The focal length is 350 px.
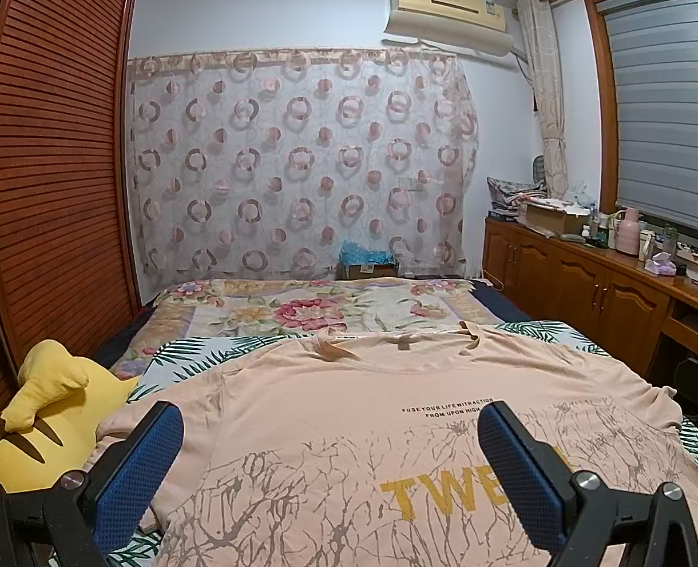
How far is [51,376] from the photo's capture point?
1.257ft

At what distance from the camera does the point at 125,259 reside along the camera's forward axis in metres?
1.081

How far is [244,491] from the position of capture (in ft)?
0.724

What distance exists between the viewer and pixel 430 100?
1959 millimetres

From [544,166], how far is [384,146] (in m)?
1.055

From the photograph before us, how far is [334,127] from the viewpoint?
195.0 centimetres

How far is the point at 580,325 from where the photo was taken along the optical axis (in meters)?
1.402

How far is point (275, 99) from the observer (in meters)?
1.833

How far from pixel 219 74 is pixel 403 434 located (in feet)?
6.965

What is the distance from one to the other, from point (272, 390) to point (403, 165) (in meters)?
1.955

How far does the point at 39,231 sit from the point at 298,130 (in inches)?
62.77

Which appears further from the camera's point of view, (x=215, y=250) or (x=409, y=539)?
(x=215, y=250)

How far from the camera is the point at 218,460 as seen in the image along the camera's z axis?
0.246m

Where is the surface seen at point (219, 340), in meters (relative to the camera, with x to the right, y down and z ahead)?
(-0.175, 0.077, 0.452)

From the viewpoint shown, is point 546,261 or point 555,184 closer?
point 546,261

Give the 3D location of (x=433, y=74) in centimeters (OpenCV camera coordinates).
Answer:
(54.7, -132.5, 190.8)

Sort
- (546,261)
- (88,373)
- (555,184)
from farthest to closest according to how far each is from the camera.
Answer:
(555,184), (546,261), (88,373)

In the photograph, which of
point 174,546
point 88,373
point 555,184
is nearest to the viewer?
point 174,546

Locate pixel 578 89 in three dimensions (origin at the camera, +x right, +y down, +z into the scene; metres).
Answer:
(1.403, -1.200, 1.573)

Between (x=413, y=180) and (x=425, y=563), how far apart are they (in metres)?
2.121

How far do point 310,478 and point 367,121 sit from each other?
6.759ft

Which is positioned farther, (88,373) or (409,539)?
(88,373)

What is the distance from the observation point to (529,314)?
5.906ft
